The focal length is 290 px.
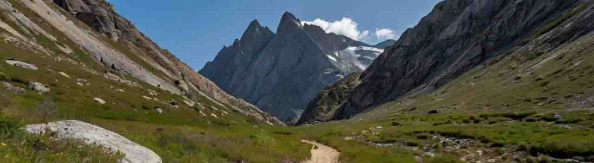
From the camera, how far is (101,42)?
75875mm

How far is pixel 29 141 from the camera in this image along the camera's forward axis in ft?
19.3

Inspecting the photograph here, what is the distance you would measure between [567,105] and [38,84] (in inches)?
2065

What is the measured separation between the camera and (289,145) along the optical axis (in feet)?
75.2

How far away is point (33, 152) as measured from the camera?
5211 millimetres

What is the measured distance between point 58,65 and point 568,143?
178ft

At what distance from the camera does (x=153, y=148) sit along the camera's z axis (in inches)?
429

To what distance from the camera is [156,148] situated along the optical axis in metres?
11.1

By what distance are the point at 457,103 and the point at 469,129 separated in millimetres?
31457

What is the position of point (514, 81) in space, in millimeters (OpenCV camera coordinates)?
(39333, 42, 52219)

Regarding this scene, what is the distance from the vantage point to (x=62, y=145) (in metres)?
6.20

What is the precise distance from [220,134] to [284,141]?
5759 mm

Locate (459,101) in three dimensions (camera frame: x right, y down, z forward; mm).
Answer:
(31683, 3932, 56344)

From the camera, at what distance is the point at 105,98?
102 ft

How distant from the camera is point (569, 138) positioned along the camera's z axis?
17.6m

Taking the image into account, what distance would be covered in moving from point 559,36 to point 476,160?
69919 mm

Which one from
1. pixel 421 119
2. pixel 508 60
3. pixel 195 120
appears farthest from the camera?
pixel 508 60

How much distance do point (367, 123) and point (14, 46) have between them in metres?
59.3

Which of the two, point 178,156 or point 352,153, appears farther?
point 352,153

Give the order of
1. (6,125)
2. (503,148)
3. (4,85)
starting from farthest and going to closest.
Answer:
(4,85) → (503,148) → (6,125)

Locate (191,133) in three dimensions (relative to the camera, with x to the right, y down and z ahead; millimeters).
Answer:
(-6855, 3360, 18781)

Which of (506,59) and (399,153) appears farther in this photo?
(506,59)

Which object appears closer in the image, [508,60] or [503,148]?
[503,148]
